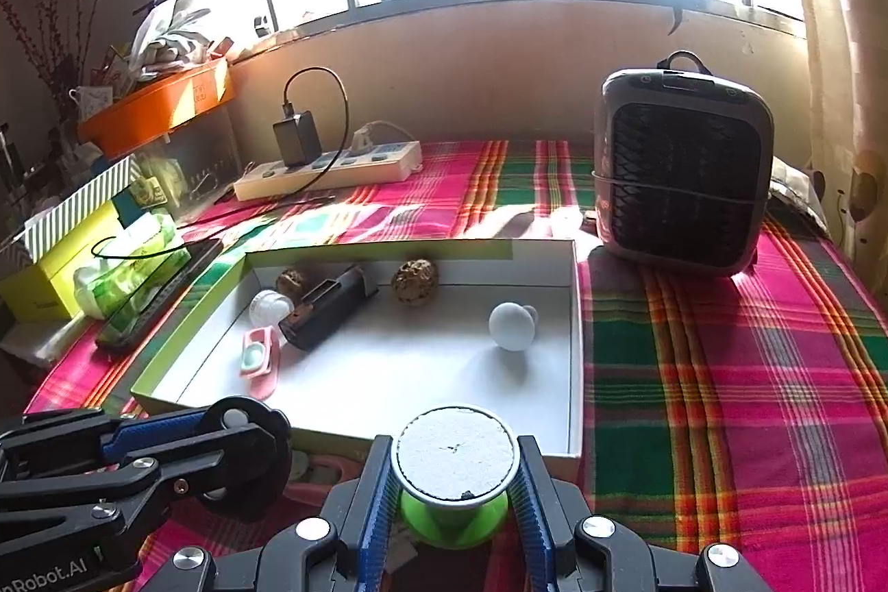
Q: Is the white ball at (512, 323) narrow enough to go between the gripper's fingers at their full opening of 0.01 m? Write 1 for yes and 0 for no.
A: 0
Q: I need the box at (397, 360) at the plaid cloth at (759, 412). Do I move it left or right in the picture?
A: Right
Q: In terms of the image's left and right, which way does the plaid cloth at (759, 412) go to reach the white ball?
A: Left
